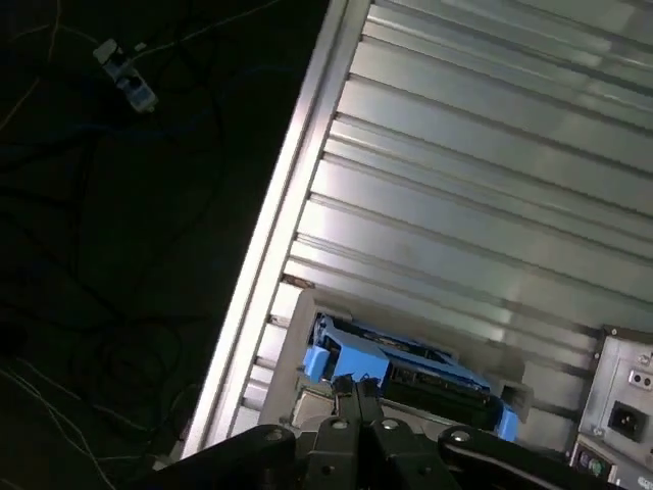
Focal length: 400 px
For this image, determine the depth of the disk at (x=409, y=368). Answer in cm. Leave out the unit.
21.7
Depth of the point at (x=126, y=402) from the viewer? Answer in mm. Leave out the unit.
1165
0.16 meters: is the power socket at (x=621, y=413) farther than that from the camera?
Yes
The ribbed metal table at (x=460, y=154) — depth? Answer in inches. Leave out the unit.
14.7
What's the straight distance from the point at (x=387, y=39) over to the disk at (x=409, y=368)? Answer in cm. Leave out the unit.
30.5
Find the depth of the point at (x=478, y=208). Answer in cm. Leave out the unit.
37.4
